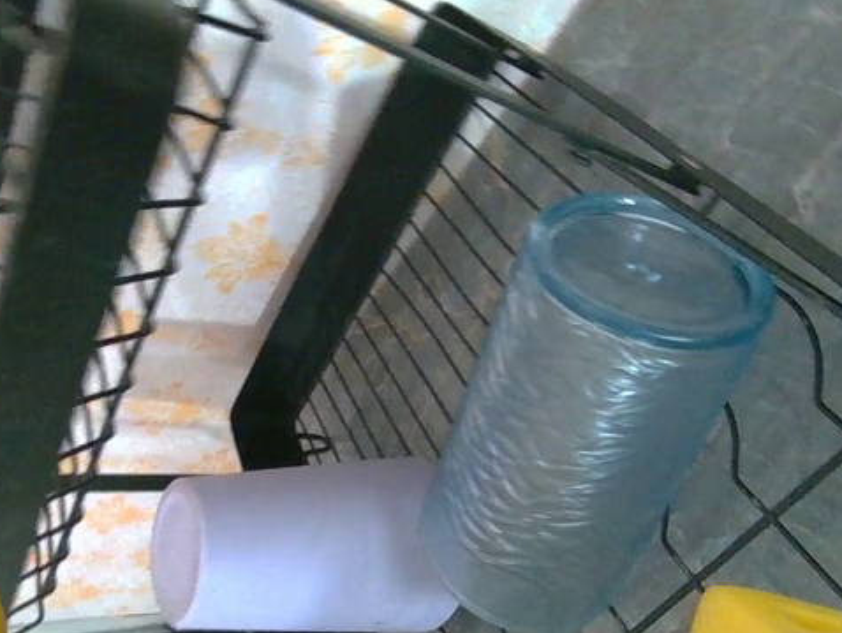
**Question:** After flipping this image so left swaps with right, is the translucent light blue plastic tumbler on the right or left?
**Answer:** Left.

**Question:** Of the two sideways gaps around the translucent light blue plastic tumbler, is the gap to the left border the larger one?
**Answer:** Yes.

